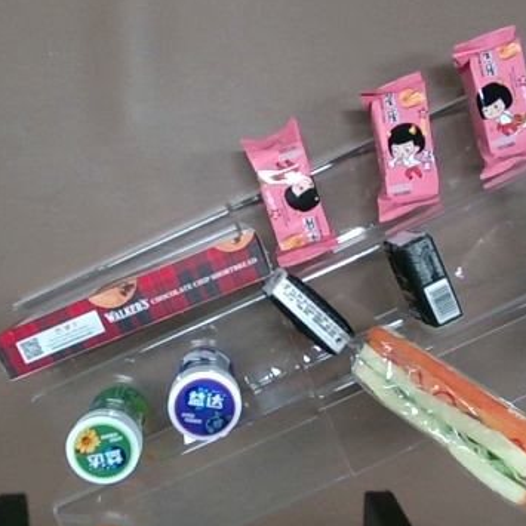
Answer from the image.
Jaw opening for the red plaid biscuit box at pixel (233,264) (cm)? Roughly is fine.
4cm
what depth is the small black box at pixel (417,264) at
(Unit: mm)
439mm
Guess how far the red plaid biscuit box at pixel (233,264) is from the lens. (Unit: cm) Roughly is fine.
47cm
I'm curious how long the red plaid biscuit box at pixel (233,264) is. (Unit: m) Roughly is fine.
0.24m
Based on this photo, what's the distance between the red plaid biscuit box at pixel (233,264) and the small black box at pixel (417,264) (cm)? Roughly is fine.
14cm
